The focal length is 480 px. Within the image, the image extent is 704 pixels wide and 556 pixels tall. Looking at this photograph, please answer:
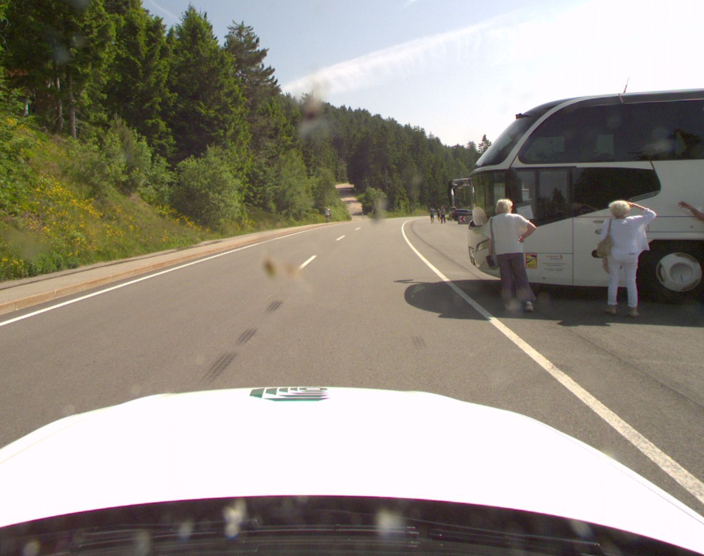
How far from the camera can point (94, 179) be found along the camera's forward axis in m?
19.0

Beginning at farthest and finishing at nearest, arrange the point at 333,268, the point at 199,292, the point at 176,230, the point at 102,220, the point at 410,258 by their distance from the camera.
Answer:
the point at 176,230, the point at 102,220, the point at 410,258, the point at 333,268, the point at 199,292

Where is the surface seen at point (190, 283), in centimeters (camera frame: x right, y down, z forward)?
(-348, 13, 990)

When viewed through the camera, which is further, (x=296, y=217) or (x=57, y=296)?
(x=296, y=217)

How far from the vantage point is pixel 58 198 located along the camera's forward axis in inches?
594

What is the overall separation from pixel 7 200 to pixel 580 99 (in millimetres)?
14478

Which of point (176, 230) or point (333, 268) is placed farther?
point (176, 230)

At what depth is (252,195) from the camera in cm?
4160

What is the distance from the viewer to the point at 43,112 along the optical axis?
27427 millimetres

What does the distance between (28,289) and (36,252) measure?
11.5 feet

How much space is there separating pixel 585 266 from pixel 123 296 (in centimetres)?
796

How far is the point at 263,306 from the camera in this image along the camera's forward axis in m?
7.43

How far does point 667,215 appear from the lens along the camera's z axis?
321 inches

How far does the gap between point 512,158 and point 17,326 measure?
8015 mm

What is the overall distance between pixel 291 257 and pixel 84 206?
8046mm

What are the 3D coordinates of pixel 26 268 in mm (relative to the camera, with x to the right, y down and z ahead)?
(-7694, -154, 10288)

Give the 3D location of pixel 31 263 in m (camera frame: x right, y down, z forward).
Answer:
(-7.69, -0.29, 10.43)

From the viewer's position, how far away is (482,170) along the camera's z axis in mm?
8533

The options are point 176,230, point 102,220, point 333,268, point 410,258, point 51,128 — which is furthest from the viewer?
point 51,128

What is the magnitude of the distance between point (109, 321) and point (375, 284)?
510 cm

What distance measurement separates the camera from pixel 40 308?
729 centimetres

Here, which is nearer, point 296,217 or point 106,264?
point 106,264

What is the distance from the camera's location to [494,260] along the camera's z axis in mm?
7667
